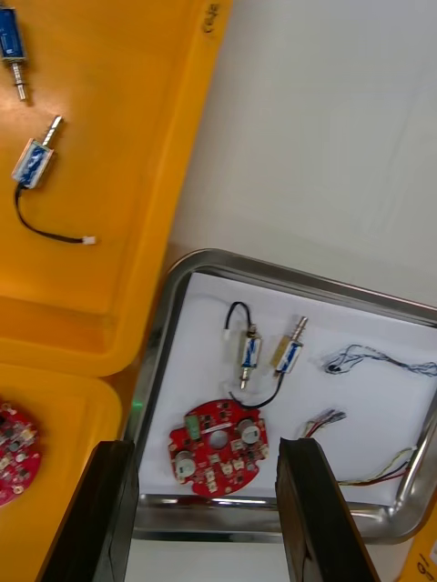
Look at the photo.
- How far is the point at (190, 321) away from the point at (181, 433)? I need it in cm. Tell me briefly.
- Looks like 10.3 cm.
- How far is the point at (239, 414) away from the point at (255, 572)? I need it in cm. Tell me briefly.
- Looks like 20.4 cm.
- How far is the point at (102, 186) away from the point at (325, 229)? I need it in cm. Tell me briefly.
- Looks like 19.0 cm.
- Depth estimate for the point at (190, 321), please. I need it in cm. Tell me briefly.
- Approximately 30.3 cm.
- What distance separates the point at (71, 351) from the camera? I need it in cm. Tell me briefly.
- Maybe 21.9 cm.
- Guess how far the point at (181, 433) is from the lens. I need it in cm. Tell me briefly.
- Its depth is about 31.8 cm.
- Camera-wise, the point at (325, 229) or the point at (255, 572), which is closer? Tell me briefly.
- The point at (325, 229) is the nearer one.
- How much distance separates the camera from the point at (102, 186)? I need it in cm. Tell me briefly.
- Approximately 26.4 cm.
